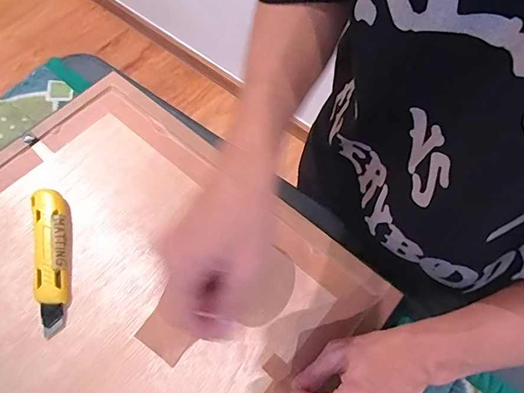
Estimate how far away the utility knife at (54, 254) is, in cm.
43.0
